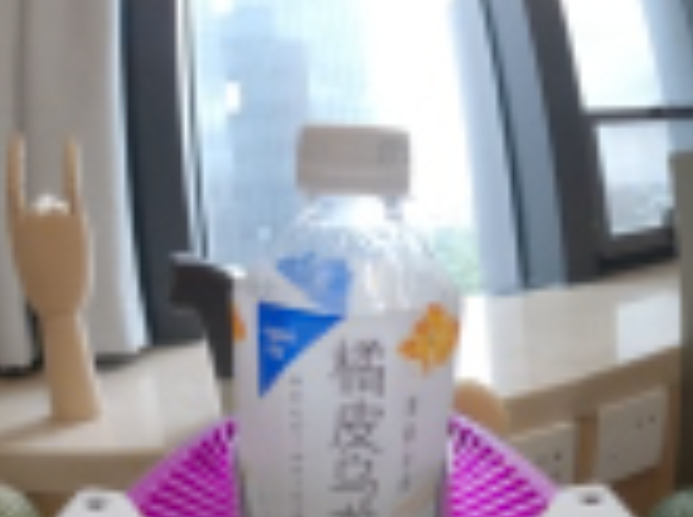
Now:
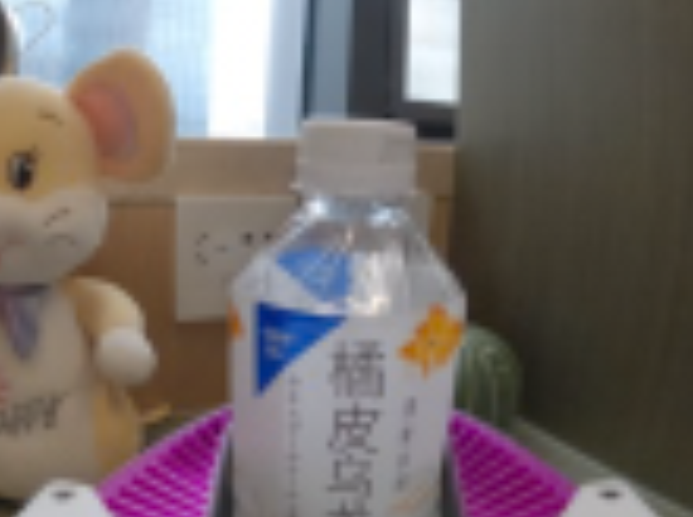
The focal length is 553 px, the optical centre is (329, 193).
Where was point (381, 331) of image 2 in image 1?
moved
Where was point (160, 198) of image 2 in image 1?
hidden
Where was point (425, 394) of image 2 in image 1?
moved
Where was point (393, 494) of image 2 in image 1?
moved
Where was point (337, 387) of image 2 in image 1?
moved
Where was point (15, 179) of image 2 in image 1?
hidden
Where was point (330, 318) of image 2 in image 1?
moved
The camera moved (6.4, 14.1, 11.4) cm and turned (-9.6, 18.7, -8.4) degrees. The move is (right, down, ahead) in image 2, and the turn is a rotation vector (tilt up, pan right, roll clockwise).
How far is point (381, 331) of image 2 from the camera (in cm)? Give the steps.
Match in image 1: it moved, so can't triangulate
Estimated depth ~ 12.3 cm
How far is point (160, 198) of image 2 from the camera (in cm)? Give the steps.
Match in image 1: hidden, so can't triangulate
Estimated depth ~ 35.1 cm
